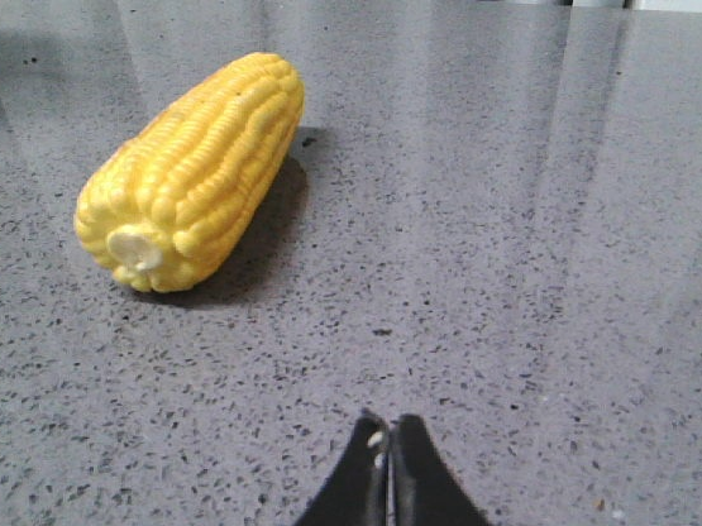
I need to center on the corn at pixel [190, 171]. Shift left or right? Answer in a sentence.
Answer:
To center on the corn at pixel [190, 171], the arm must translate left.
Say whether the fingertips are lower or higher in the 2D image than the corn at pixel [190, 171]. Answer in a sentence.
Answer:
In the 2D image, the fingertips appear lower than the corn at pixel [190, 171].
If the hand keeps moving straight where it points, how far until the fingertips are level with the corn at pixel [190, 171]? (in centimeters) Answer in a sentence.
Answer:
Depth-wise, along the approach, the corn at pixel [190, 171] lies in front of the fingers by 10.2 centimeters.
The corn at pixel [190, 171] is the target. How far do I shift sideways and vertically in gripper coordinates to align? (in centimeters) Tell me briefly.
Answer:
Shift 6.3 centimeters left and 3.7 centimeters up.
